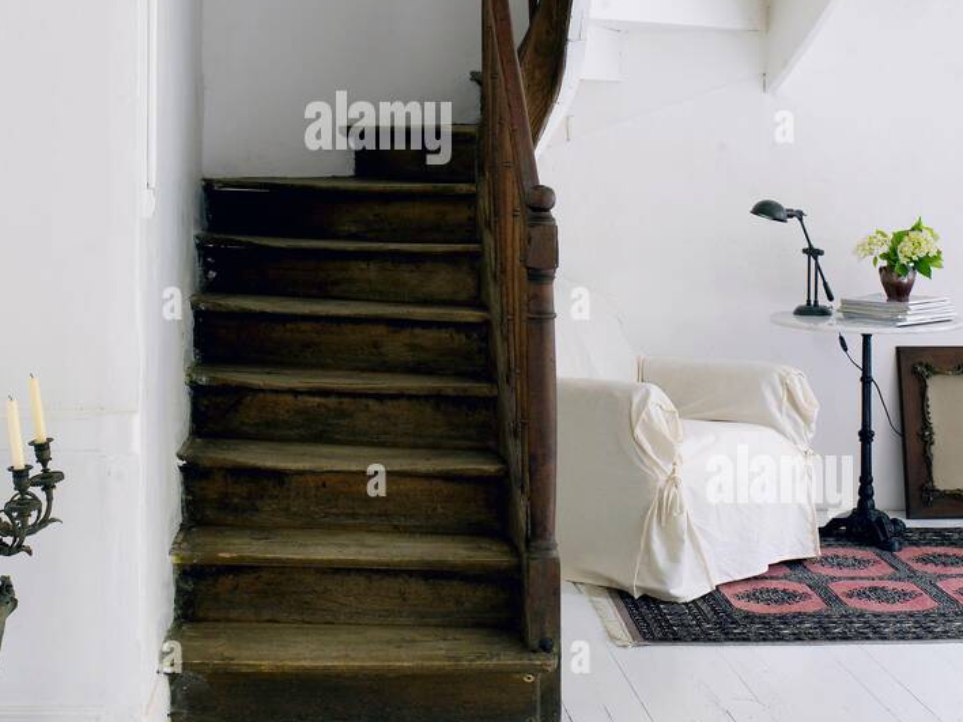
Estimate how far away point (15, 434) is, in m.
2.678
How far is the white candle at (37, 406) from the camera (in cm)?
273.4
